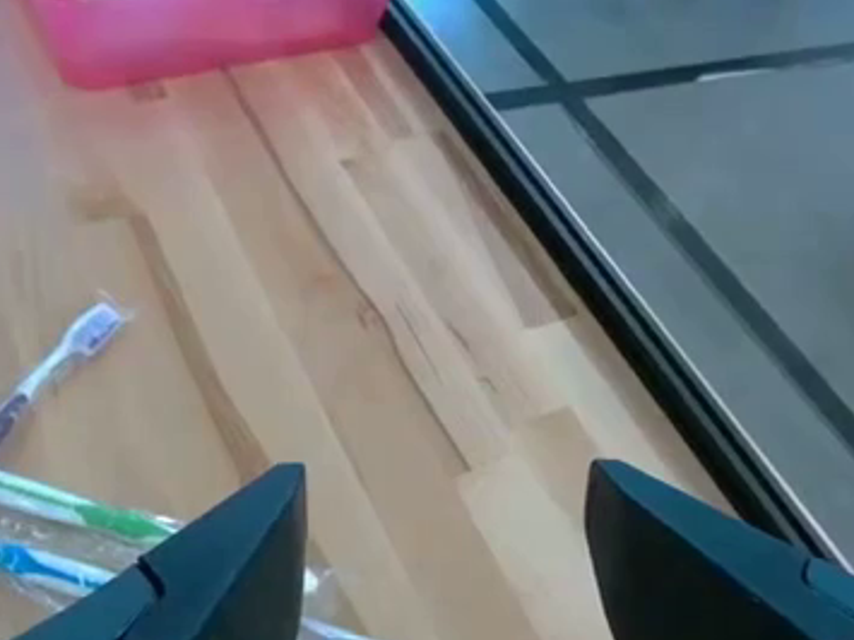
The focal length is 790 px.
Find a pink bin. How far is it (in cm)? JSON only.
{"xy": [123, 37], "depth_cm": 49.0}
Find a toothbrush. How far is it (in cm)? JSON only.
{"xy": [97, 326], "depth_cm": 40.0}
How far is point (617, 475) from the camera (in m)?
0.100
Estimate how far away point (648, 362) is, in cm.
45.5
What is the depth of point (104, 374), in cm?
39.3
